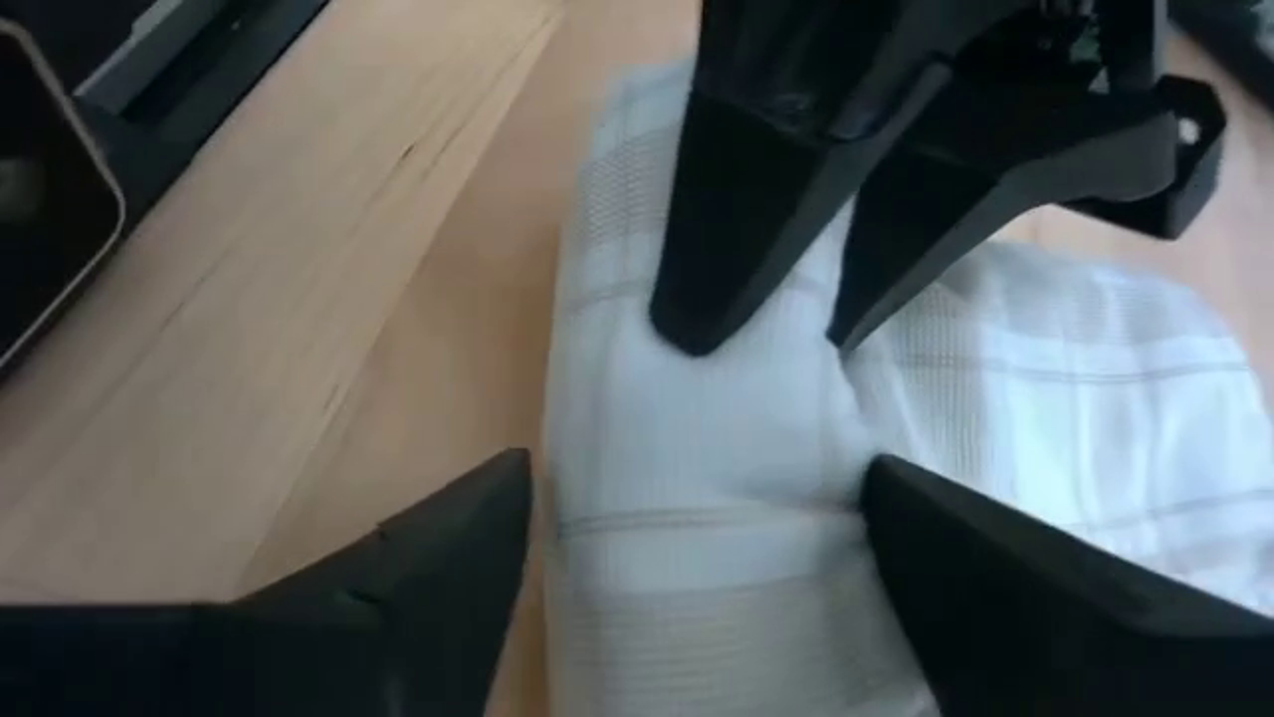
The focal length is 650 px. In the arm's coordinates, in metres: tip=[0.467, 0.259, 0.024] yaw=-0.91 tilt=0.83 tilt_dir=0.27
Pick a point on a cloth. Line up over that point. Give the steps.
Cloth: at (1056, 381)
Spot straight below the gripper: (703, 471)
Gap right in the picture ~ 0.112 m
Gap up in the picture ~ 0.037 m
Picture right, in the arm's axes = (cos(yaw), sin(yaw)) = (cos(-0.91), sin(-0.91)) = (0.614, -0.790)
Picture up, in the arm's axes = (-sin(yaw), cos(yaw)) = (0.790, 0.614)
Move = gap right * picture right + gap up * picture up = 0.112 * (0.614, -0.790) + 0.037 * (0.790, 0.614) = (0.098, -0.066) m
Goal = tip + move = (0.467, 0.259) + (0.098, -0.066) = (0.565, 0.193) m
Length of the move = sqrt(0.098**2 + (-0.066)**2) = 0.118 m
Lined up before the move (within 0.02 m)? 0.118 >= 0.02, so no
